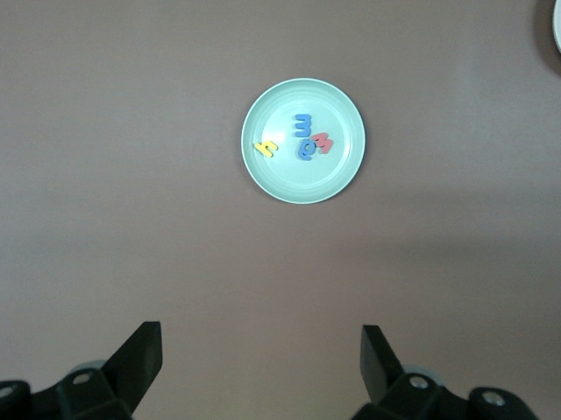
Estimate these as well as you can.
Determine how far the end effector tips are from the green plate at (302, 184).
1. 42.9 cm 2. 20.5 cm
1
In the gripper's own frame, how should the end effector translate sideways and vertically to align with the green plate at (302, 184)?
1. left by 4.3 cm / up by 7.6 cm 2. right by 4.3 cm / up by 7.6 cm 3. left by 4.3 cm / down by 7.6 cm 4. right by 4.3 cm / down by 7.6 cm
2
